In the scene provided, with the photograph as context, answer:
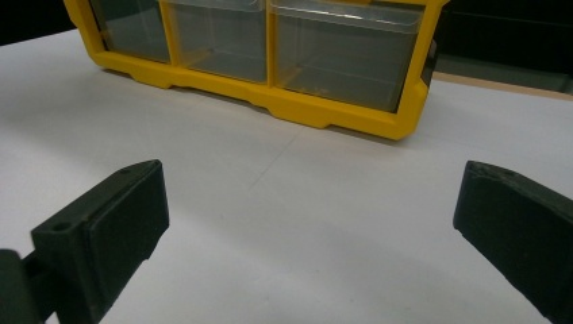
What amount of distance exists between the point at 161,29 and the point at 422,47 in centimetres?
25.4

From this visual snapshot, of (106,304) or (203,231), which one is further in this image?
(203,231)

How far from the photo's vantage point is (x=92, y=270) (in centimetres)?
5.8

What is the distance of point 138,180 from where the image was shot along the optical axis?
0.249ft

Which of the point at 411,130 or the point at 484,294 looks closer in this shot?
the point at 484,294

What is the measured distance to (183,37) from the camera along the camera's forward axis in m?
0.297

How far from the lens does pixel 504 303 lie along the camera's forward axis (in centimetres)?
14.3

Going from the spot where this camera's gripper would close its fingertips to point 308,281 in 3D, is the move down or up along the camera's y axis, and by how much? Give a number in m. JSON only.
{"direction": "down", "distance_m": 0.053}

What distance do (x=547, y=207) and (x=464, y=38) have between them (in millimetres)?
1428

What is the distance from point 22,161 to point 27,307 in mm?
247

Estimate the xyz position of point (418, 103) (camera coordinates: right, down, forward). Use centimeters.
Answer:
(9.8, -4.4, 21.6)

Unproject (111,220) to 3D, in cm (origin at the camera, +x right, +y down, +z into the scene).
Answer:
(-3.8, 1.3, 6.3)

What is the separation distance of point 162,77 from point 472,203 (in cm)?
32.2

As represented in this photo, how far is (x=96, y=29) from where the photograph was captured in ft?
1.143

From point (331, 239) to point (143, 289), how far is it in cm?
10.3

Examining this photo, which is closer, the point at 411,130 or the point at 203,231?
the point at 203,231

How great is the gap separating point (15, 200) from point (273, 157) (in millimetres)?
177

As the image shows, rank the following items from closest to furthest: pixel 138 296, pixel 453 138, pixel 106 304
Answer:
pixel 106 304 < pixel 138 296 < pixel 453 138

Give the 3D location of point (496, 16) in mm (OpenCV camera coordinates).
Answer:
(813, -562, 1119)

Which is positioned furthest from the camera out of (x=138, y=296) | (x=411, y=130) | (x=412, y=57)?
(x=411, y=130)

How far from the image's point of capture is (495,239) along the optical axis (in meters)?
0.080

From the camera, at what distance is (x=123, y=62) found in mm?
340

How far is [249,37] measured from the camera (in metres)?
0.261

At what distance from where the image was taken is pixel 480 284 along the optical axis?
15.1cm

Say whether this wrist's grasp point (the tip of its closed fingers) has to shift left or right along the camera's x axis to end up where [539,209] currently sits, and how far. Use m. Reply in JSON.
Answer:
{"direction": "right", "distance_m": 0.051}

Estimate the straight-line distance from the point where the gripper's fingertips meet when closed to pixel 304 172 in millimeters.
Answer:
108

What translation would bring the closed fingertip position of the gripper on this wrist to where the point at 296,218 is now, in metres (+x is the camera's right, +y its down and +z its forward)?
(-0.002, 0.027, 0.073)
